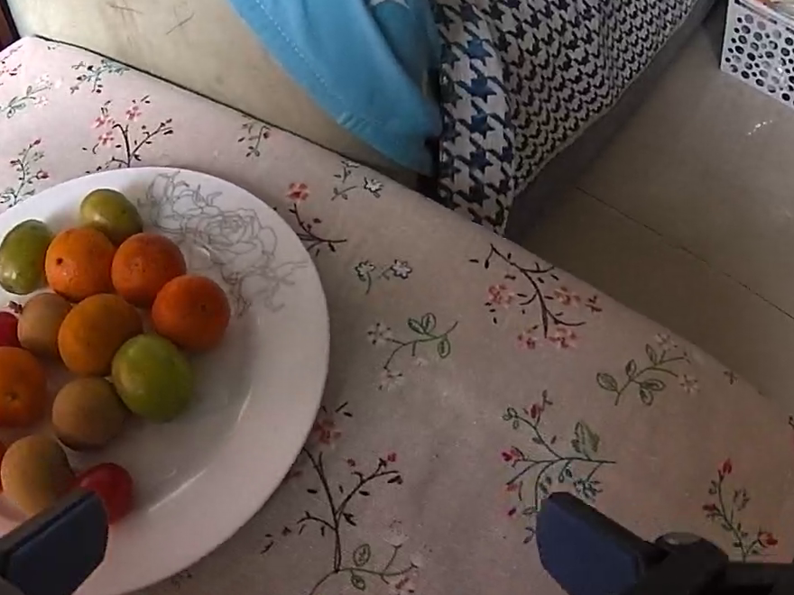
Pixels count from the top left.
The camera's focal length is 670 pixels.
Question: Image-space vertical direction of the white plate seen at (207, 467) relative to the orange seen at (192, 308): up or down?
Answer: down

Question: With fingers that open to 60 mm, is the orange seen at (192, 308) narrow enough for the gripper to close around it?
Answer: yes

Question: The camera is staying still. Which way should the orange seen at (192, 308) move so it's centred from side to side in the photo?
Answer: right

